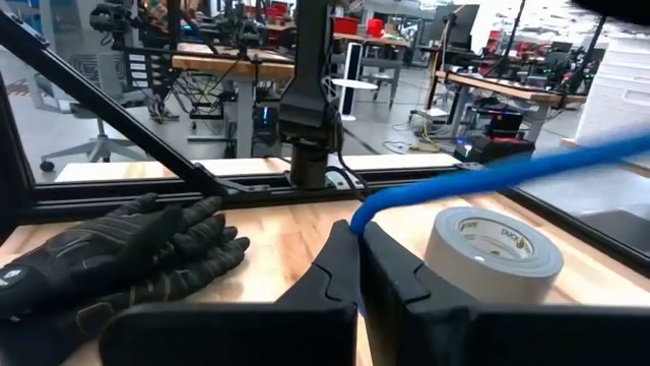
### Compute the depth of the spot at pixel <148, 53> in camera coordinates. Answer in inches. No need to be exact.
66

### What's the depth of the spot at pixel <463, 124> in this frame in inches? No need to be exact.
148

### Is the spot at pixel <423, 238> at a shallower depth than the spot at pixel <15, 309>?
No.

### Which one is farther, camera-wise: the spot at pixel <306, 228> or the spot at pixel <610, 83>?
spot at pixel <610, 83>

